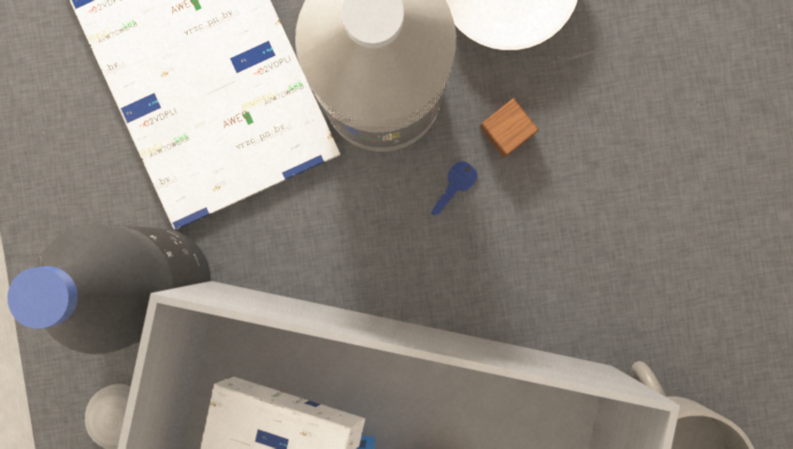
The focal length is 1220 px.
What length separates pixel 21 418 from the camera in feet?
5.904

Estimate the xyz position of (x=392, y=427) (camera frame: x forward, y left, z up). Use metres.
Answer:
(0.893, 0.003, -0.149)

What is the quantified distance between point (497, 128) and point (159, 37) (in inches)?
10.05

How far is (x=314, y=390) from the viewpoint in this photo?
35.18 inches

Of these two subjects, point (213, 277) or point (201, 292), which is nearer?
point (201, 292)

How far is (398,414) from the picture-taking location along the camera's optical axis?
893mm

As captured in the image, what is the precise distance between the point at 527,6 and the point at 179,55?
0.258 metres

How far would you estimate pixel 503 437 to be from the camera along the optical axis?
893mm

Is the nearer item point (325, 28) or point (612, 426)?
point (325, 28)

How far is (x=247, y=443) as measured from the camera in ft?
2.506

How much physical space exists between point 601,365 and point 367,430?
0.578ft

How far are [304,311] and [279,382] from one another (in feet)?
0.419

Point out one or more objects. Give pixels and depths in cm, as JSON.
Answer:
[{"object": "key", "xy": [456, 183], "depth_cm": 89.5}]

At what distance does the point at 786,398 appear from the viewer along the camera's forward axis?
2.938ft

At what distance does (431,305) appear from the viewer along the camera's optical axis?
89.7 centimetres

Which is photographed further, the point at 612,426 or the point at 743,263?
the point at 743,263

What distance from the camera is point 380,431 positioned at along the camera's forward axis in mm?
893

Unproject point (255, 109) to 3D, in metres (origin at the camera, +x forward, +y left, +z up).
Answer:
(0.889, 0.103, 0.083)
